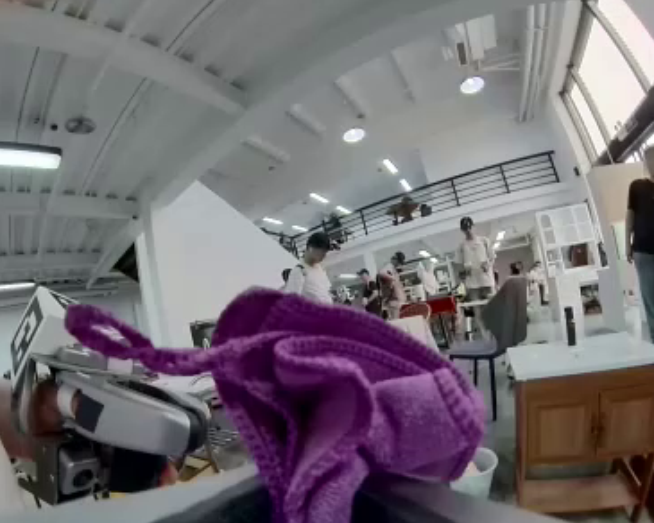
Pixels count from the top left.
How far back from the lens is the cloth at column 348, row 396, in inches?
3.0 in.
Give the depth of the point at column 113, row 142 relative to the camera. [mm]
2024 mm.
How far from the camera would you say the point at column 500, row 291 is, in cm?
141.1 cm.
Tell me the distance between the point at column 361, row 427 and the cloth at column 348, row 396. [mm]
10 mm.
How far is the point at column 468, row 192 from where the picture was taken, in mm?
6612 mm.
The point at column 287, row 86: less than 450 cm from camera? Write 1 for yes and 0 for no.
1
